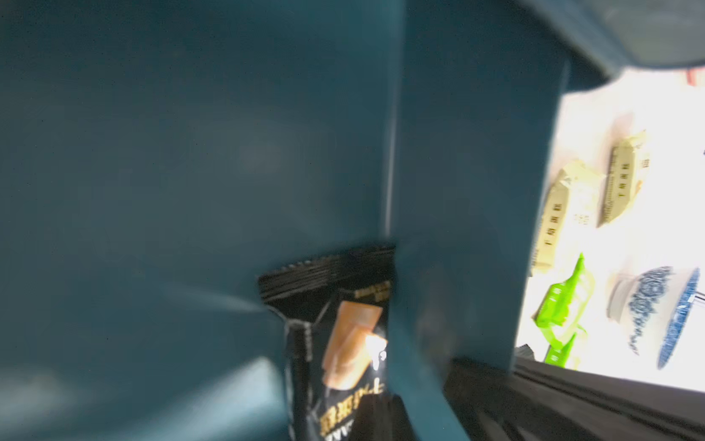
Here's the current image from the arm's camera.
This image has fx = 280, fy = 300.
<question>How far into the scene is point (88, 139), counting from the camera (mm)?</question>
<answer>approx. 67 millimetres</answer>
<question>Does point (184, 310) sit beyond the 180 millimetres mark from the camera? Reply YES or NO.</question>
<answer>NO</answer>
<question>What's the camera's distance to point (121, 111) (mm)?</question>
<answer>approx. 69 millimetres</answer>
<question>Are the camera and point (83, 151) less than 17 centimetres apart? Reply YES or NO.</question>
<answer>YES</answer>
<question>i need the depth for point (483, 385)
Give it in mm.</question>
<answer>approx. 79 millimetres</answer>
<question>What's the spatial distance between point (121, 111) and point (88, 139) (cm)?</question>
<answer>approx. 1 centimetre</answer>
